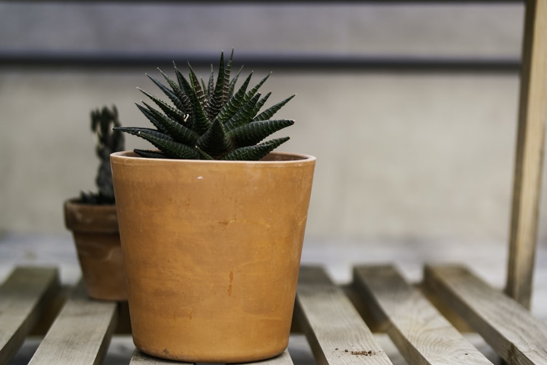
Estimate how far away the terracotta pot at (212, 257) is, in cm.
93.8
